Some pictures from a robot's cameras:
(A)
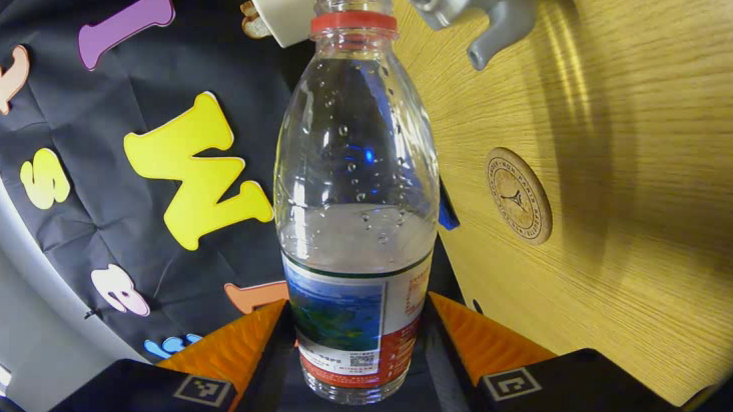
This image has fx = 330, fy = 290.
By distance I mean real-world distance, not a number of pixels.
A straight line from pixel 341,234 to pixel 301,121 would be 4.0 cm long.
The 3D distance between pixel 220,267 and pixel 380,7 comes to 76.8 cm.
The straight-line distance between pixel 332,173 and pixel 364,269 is 3.4 cm.
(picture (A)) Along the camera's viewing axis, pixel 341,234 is 9.2 cm out.
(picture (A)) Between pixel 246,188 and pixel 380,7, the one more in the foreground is pixel 380,7.
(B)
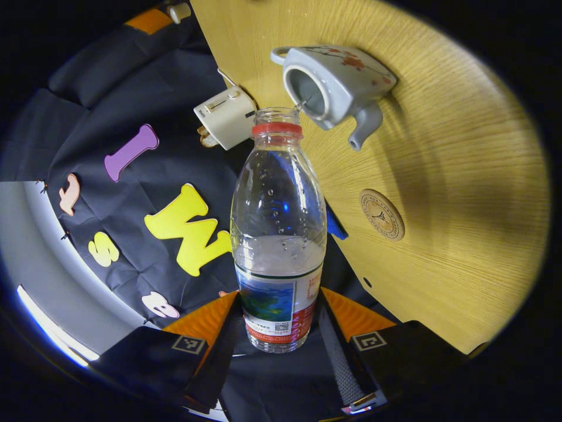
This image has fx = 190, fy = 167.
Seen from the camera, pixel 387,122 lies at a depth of 13.5 cm.
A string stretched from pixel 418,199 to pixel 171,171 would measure 71.3 cm.
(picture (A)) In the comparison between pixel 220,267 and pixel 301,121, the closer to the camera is pixel 301,121.
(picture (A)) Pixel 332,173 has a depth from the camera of 9.0 cm.
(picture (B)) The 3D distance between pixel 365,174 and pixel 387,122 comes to 10.9 cm.
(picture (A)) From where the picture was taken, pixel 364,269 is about 9.5 cm away.
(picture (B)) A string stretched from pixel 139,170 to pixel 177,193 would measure 22.9 cm.
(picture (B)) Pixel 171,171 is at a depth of 58.9 cm.
